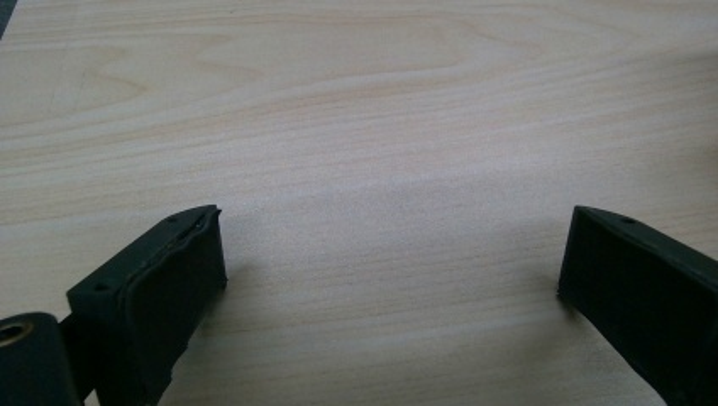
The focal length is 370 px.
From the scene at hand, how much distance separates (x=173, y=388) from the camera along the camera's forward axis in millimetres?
87

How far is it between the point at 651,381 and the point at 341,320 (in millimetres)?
68

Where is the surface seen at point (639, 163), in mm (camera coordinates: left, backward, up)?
(-93, -121, 13)

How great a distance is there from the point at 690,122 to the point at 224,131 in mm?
162

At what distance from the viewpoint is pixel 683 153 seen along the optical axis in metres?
0.12

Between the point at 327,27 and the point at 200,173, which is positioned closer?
the point at 200,173

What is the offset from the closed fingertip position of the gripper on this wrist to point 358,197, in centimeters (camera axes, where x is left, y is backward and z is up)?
(1.0, -0.3, 0.9)

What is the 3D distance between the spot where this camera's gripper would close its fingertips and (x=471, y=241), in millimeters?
25

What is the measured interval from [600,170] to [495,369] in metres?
0.07

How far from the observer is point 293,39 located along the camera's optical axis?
145mm

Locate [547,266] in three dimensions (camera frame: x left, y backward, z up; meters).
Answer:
(-0.055, -0.107, -0.018)

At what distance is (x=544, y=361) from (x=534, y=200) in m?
0.05

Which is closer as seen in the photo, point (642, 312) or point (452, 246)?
point (642, 312)

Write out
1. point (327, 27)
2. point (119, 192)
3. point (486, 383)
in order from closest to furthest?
point (486, 383)
point (119, 192)
point (327, 27)

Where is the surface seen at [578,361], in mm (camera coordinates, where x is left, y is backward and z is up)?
(-58, -97, -42)

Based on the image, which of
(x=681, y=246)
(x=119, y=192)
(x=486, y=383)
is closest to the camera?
(x=681, y=246)

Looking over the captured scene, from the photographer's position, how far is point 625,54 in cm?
14.0

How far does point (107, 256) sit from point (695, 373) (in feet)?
0.46

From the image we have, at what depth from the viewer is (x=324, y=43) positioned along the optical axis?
14.4 cm

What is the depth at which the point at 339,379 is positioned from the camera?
3.75 inches

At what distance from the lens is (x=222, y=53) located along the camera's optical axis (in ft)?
0.47

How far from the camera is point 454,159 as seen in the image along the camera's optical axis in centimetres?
12.2

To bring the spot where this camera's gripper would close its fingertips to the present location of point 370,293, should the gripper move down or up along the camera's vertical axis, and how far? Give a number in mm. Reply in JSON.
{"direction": "down", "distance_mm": 18}

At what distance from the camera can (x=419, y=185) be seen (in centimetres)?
11.8

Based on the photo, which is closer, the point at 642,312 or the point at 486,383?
the point at 642,312

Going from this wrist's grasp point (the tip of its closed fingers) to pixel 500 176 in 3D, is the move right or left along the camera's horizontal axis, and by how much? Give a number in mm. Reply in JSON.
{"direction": "right", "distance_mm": 36}
